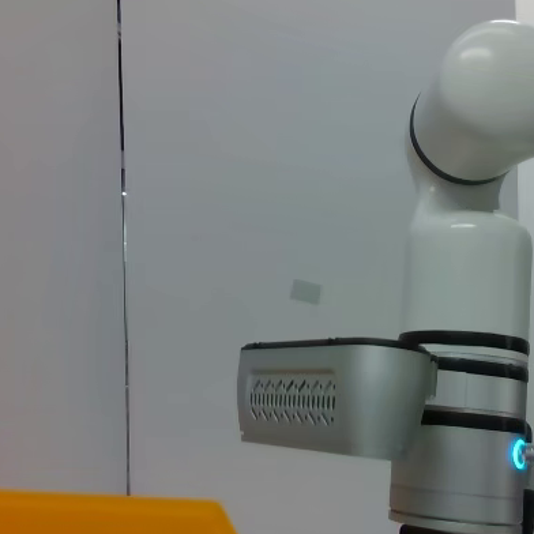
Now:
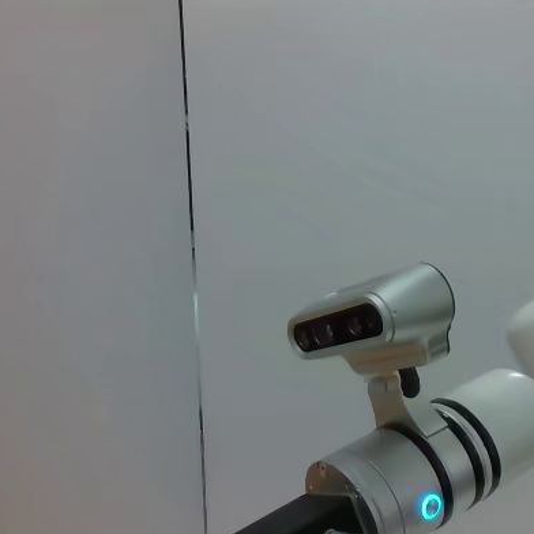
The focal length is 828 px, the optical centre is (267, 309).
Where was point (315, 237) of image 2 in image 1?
[248, 150]
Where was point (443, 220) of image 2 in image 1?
[376, 138]
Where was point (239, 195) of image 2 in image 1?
[172, 103]
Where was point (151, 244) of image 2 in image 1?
[78, 148]
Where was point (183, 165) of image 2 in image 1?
[114, 68]
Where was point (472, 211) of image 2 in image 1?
[405, 131]
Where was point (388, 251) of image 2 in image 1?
[321, 167]
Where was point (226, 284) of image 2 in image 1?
[156, 194]
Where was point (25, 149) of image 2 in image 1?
out of view
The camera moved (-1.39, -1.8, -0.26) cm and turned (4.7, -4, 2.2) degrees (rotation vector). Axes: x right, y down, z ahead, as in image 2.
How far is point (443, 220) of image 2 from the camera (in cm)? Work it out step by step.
In image 1: (376, 138)
Lens distortion: small
Corrected for the turn = (376, 138) rotated by (-4.7, 4, -2.2) degrees = (428, 201)
Disparity in y = 201 - 220 = -19 px
Pixels from centre = 201 - 309 = -108 px
Depth = (focal length · move down - pixels from centre · move ahead) / disparity = (828 · (-1.8) - (-108) · (-0.26)) / (-19) = (-1490.4 - 28.08) / (-19) = -1518.48 / (-19) = 79.9 cm
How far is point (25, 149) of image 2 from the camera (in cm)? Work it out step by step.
In image 1: out of view, so can't triangulate
Estimated depth ≈ 66.1 cm
